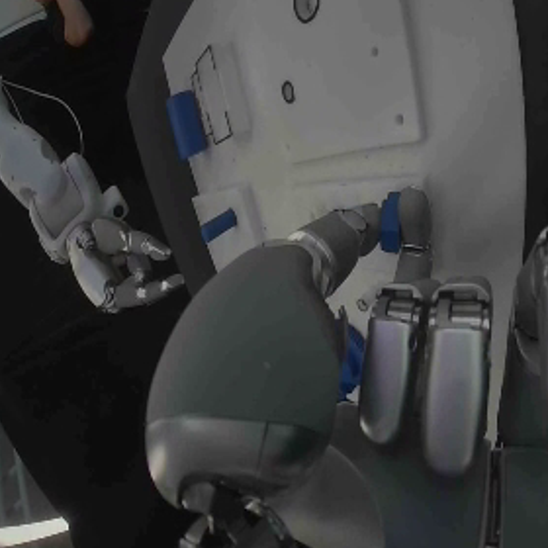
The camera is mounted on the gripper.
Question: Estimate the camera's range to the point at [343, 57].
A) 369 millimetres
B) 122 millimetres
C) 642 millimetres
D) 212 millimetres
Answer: B) 122 millimetres

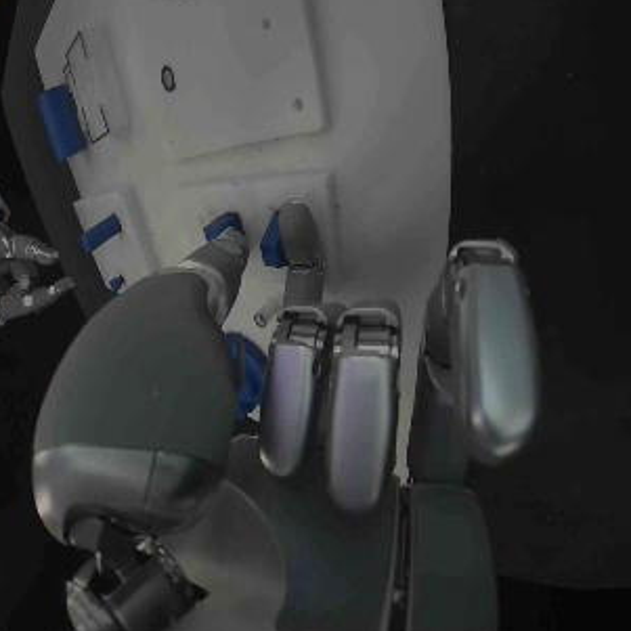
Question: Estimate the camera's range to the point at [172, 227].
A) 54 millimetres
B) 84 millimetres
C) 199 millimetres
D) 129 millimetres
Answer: C) 199 millimetres

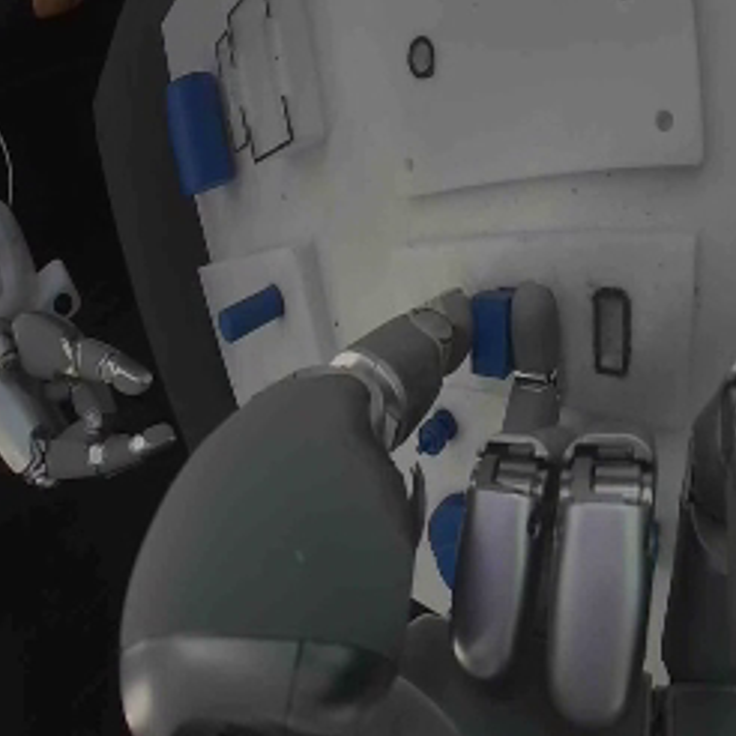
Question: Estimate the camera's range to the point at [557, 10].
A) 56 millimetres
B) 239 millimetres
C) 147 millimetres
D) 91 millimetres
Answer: D) 91 millimetres

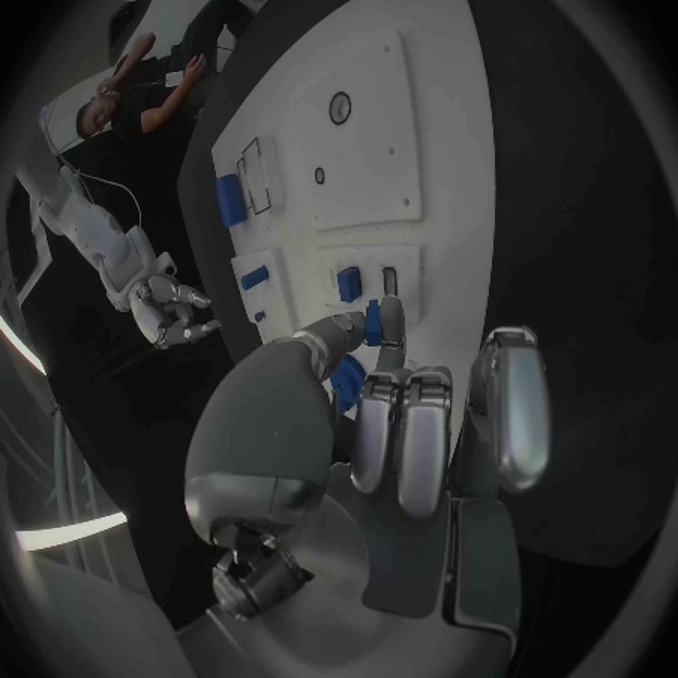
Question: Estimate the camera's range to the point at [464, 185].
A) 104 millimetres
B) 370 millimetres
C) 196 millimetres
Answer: A) 104 millimetres

